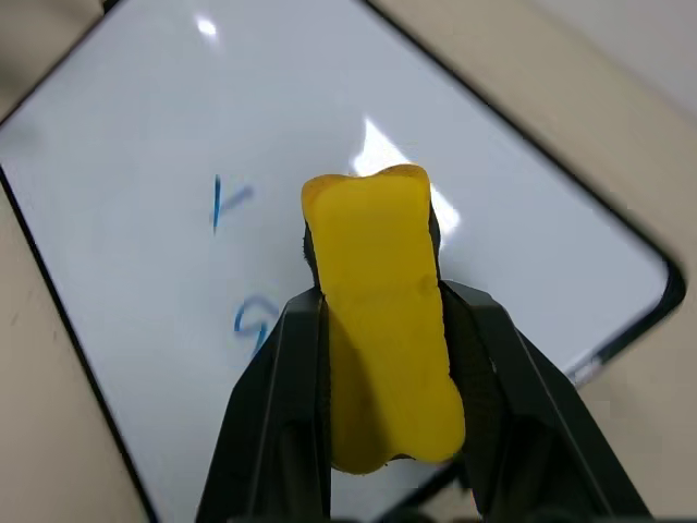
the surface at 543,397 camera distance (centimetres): 6.4
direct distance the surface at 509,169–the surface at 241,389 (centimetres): 12.8
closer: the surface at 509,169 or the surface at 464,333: surface at 464,333
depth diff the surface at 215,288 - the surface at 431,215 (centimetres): 8.0
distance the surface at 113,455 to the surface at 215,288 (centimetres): 8.1
